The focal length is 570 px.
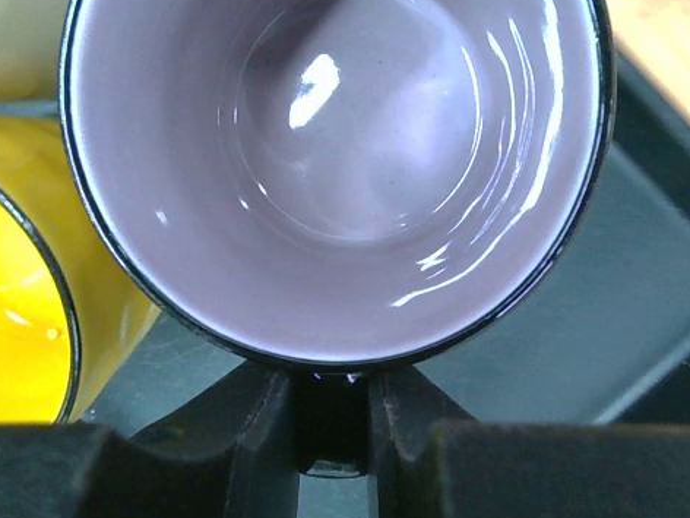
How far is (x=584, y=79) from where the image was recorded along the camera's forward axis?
0.304 feet

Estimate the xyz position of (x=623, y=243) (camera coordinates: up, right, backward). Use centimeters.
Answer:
(0.5, 9.8, -19.7)

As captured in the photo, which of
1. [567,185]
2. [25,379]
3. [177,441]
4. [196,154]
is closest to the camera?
[177,441]

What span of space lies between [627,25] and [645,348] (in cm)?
11.4

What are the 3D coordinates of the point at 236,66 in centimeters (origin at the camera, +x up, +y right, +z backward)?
(4.1, -2.3, -12.2)

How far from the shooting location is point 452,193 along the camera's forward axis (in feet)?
0.398

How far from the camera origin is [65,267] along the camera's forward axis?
11.7 centimetres

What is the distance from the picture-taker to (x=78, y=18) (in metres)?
0.092

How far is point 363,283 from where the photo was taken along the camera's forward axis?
0.112 meters

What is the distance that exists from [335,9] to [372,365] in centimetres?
7.5

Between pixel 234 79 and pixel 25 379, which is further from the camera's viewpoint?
pixel 25 379

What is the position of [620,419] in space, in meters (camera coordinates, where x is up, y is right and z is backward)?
(-0.061, 0.106, -0.214)

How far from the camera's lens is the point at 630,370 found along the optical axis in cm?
21.0

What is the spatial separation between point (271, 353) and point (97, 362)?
0.058 meters

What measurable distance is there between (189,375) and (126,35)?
0.148m

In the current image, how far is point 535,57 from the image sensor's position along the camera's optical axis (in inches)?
3.99

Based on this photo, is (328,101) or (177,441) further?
(328,101)

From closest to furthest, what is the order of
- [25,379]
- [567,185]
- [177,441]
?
[177,441]
[567,185]
[25,379]

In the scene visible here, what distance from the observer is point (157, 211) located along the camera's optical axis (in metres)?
0.104

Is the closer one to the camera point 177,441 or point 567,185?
point 177,441

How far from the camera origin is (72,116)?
0.095 meters

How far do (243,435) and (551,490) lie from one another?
0.051 meters

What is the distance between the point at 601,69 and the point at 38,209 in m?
0.109
